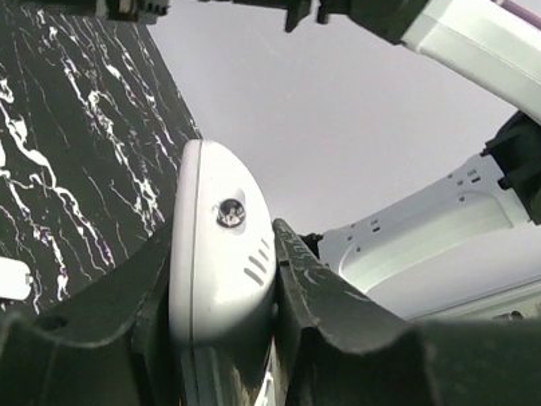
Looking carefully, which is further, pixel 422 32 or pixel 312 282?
pixel 422 32

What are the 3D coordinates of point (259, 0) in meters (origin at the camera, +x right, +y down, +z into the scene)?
(-0.008, -0.141, 0.355)

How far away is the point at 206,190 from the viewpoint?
0.321ft

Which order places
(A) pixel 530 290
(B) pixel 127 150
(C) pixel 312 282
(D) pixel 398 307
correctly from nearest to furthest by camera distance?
(C) pixel 312 282 < (B) pixel 127 150 < (A) pixel 530 290 < (D) pixel 398 307

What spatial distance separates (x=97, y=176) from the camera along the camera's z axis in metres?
0.489

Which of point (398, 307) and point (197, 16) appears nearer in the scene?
point (197, 16)

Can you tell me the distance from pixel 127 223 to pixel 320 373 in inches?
18.44

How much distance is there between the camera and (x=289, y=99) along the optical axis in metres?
0.825

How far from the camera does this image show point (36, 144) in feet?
1.383

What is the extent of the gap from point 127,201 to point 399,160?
469 mm

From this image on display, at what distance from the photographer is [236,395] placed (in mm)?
98

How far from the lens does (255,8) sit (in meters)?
0.785

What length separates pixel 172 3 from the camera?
796 millimetres

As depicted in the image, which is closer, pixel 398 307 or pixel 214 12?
pixel 214 12

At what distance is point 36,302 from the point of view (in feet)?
1.183

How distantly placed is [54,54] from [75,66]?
3.2 centimetres

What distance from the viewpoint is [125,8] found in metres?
0.340

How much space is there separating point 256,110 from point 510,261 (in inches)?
18.73

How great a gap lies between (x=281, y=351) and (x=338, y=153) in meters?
0.755

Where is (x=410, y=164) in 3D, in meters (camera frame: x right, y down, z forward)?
(0.219, -0.062, 0.834)

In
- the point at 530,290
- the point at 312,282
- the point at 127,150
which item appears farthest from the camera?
the point at 530,290

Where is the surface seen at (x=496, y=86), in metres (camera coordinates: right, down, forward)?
(0.175, -0.091, 0.412)

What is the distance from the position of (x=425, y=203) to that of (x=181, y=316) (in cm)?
46.2
